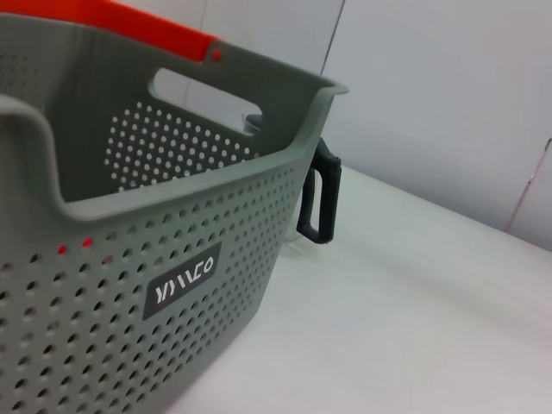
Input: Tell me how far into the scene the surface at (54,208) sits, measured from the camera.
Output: approximately 15.8 centimetres
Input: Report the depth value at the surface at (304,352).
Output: approximately 40.2 centimetres
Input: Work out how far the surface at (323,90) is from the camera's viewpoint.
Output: approximately 32.7 centimetres
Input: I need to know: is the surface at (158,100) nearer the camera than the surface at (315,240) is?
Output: yep
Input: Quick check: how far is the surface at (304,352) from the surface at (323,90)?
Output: approximately 19.8 centimetres
